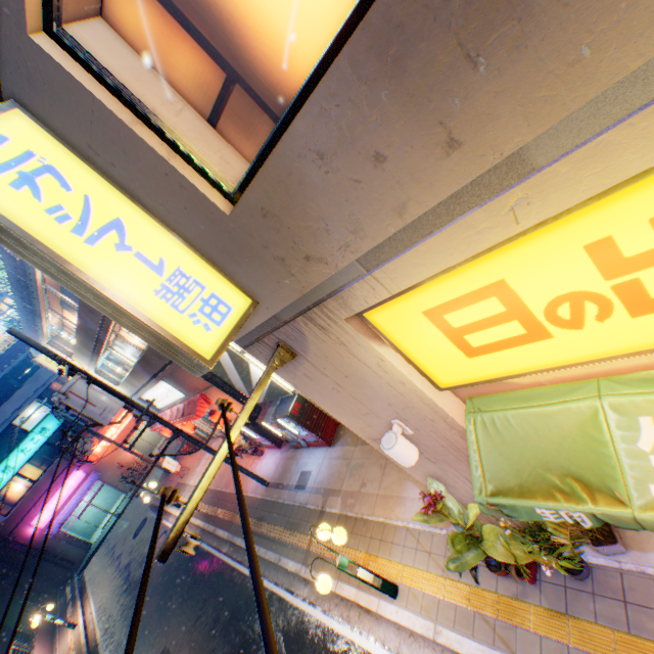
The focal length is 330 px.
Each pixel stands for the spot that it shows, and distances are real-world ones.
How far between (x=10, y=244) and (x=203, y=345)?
64.2 inches

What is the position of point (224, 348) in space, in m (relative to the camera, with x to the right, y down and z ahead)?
(-0.97, 0.21, 3.08)

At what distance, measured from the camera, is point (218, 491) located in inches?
637

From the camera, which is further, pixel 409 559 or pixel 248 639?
pixel 248 639

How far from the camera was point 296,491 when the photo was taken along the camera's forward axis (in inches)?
446

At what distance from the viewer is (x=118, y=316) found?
9.25 feet

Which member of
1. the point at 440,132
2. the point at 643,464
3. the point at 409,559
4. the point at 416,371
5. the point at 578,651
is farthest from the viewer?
the point at 409,559

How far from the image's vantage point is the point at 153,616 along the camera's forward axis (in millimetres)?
13422

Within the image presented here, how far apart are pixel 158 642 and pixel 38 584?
24498mm

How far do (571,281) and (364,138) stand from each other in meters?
1.64

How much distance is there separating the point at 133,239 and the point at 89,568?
1326 inches

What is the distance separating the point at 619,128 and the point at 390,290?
1.55 meters

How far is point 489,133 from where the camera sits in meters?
1.64

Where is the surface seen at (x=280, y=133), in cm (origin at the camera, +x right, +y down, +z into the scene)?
(-31, -127, 215)

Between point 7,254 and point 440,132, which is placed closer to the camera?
point 440,132

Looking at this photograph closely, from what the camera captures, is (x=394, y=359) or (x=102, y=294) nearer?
(x=102, y=294)

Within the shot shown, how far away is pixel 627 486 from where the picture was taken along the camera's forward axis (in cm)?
249

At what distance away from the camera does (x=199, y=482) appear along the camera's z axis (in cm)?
296

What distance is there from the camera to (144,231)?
2.96 m

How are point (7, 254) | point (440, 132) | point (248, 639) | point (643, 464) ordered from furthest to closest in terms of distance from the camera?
point (7, 254), point (248, 639), point (643, 464), point (440, 132)

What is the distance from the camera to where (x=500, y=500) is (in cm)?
316

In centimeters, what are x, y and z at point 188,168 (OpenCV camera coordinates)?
(-111, -127, 261)

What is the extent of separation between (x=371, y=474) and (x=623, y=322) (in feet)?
26.8
